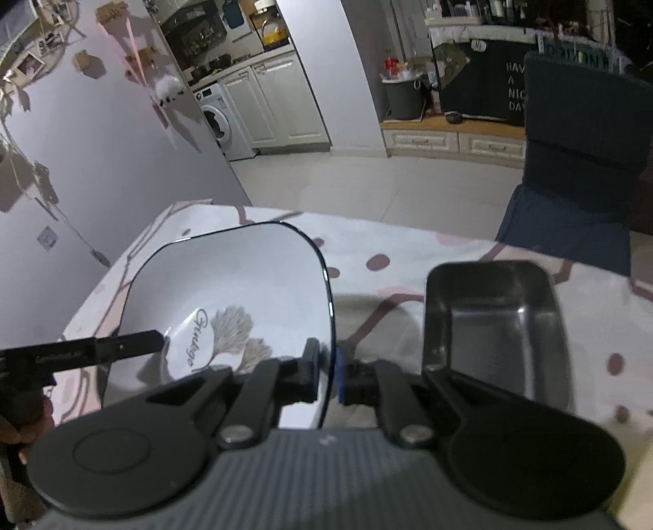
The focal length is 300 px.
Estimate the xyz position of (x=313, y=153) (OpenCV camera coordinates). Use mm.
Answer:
(-106, -960, 2234)

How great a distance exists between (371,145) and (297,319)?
198.8 centimetres

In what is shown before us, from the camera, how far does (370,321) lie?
30.0 cm

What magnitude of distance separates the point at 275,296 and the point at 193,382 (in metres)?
0.121

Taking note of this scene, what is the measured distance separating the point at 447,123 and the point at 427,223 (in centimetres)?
73.5

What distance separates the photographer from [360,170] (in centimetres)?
188.0

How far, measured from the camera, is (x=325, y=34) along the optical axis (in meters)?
1.363

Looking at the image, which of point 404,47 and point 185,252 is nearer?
point 185,252

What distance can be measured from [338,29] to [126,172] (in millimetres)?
1410

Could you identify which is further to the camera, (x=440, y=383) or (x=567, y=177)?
(x=567, y=177)

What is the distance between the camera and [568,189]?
694mm

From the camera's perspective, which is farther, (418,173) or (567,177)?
(418,173)

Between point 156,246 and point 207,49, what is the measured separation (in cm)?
269.6

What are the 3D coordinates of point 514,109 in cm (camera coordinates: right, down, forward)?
(104.5, -93.8, 127.8)

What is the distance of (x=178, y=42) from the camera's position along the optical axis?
2018 millimetres

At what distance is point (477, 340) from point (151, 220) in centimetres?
93.2

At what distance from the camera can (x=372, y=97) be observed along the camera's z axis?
1617 mm

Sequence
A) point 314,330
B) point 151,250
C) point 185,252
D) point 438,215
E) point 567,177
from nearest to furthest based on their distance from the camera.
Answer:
1. point 314,330
2. point 185,252
3. point 151,250
4. point 567,177
5. point 438,215

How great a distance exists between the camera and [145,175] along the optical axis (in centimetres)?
77.9

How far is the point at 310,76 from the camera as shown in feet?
5.404

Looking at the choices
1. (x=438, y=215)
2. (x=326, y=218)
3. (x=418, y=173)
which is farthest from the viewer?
(x=418, y=173)

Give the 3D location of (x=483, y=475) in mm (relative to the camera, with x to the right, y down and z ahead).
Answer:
(28, 36, 41)

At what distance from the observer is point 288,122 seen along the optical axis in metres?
2.062
